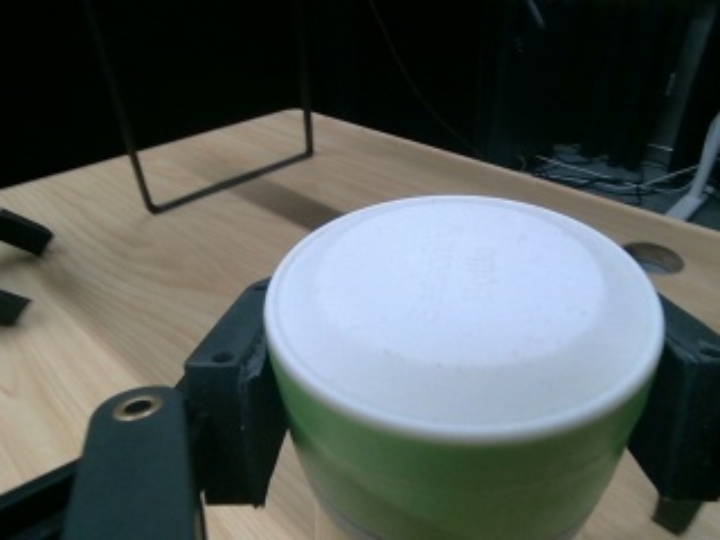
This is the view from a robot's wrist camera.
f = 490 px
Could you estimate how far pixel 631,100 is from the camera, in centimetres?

188.5 cm

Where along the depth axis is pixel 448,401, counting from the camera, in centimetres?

6.0 cm

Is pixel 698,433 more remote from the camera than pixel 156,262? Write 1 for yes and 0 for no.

0

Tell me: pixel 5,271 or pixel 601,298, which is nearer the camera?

Pixel 601,298

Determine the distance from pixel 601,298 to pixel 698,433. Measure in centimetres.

2.3 cm

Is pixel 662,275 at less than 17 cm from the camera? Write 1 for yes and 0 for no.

0

